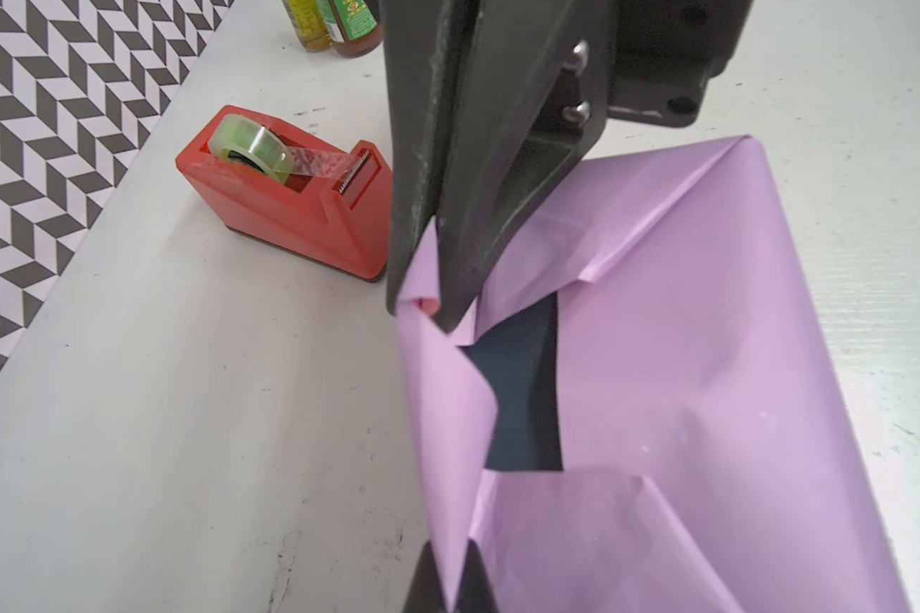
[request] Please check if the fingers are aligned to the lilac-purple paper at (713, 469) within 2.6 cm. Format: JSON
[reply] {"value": false}
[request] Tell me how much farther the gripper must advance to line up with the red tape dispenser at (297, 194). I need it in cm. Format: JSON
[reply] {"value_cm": 22.1}
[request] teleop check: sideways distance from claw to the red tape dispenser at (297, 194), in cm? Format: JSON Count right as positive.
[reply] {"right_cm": -7.9}
